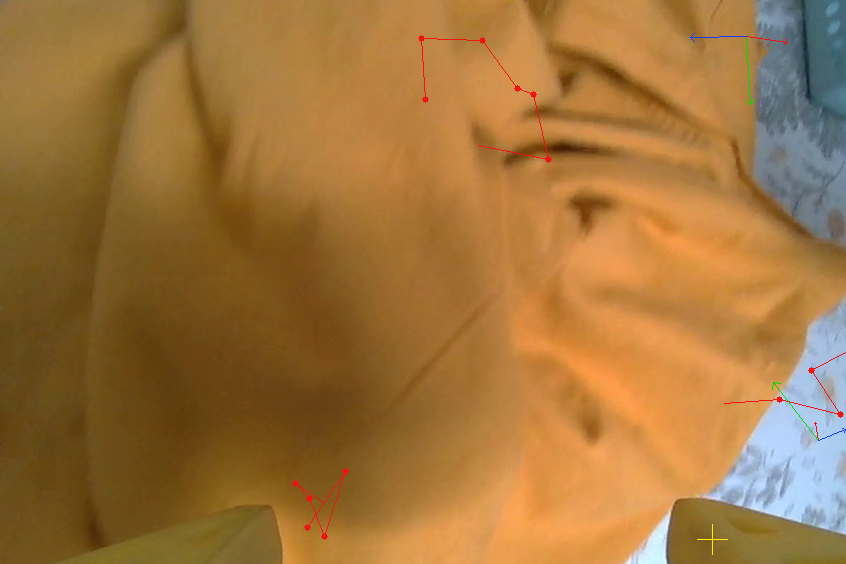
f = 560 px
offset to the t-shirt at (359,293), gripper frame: left by 3 centimetres / up by 1 centimetre / forward by 7 centimetres
